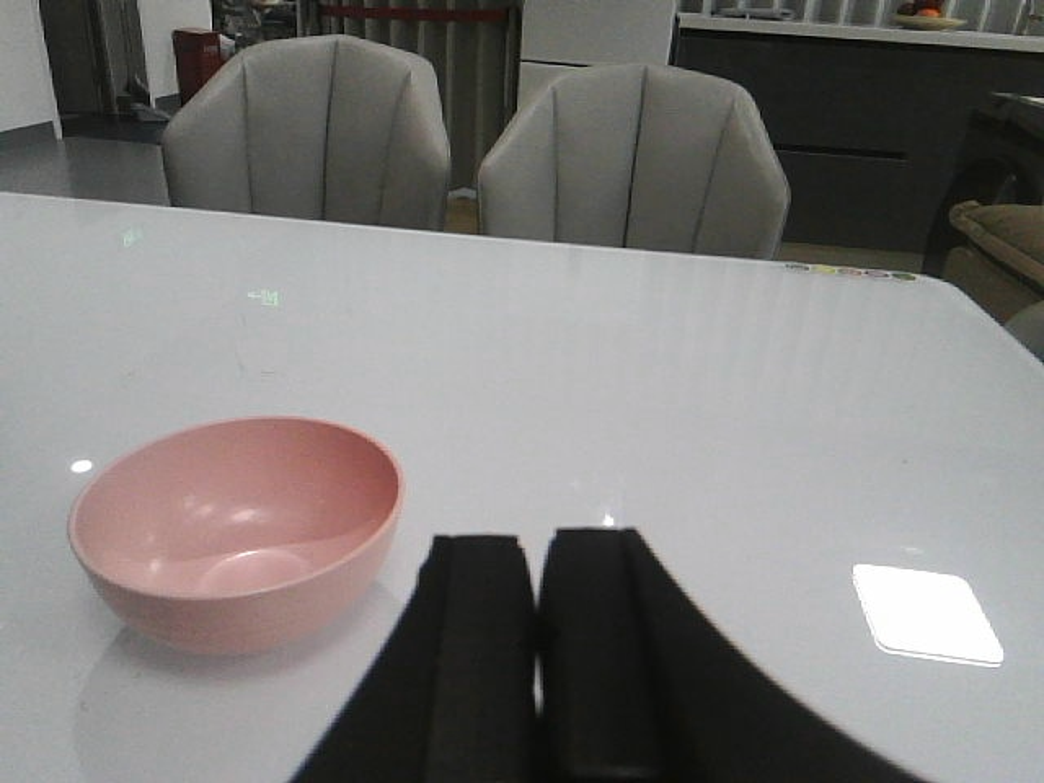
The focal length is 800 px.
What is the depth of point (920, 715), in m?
0.345
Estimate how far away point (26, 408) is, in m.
0.525
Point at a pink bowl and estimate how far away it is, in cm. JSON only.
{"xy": [230, 537], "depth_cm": 39.5}
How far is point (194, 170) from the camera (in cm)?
136.5
